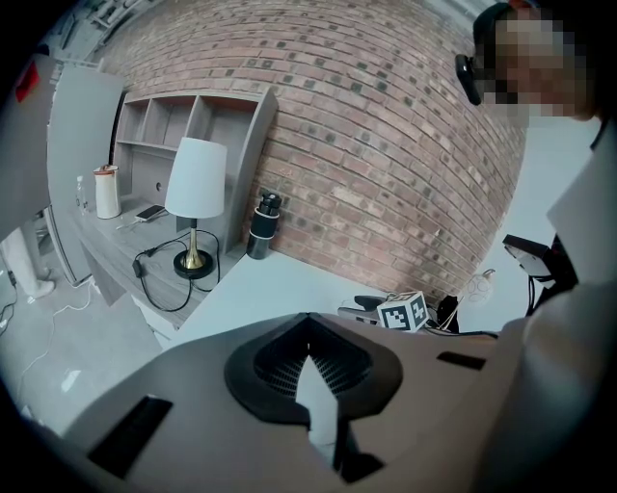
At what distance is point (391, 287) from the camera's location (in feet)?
2.290

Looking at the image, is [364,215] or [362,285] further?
[362,285]

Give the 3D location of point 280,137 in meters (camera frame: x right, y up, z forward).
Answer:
(-0.099, 0.400, 0.469)

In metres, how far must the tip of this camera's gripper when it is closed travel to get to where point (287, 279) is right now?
0.431

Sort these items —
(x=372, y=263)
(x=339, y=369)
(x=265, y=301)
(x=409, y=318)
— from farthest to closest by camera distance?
(x=372, y=263)
(x=265, y=301)
(x=409, y=318)
(x=339, y=369)

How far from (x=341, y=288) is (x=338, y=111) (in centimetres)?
70.4

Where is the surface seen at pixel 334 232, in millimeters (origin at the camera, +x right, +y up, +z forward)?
(115, 48, 605)

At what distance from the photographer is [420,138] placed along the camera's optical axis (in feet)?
1.351

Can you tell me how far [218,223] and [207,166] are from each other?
0.373 metres

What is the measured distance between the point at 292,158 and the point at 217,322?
57.2 cm

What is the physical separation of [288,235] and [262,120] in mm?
445

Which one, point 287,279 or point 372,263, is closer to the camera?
point 287,279

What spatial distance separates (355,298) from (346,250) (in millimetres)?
257

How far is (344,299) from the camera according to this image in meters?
0.544

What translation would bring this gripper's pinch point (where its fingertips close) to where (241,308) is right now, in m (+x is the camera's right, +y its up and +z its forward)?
(-0.181, -0.119, 0.239)

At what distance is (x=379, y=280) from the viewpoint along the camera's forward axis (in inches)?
26.94

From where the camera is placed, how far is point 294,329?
0.087m

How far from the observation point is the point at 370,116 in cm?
40.9

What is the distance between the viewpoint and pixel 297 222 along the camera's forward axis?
60.1 centimetres

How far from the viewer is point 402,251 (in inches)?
24.12

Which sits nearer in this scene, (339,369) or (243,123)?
(339,369)

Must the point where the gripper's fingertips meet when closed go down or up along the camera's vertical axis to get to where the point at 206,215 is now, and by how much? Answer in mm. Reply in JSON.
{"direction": "up", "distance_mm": 121}

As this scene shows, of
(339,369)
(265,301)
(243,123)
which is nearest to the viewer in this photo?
(339,369)

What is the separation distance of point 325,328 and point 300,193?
533 millimetres

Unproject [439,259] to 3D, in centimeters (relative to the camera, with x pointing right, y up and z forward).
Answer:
(70.0, -8.4, 61.1)

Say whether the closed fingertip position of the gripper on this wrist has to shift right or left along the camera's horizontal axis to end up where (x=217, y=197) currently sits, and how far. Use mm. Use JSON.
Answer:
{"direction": "left", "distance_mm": 229}

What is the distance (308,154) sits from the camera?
1.616 ft
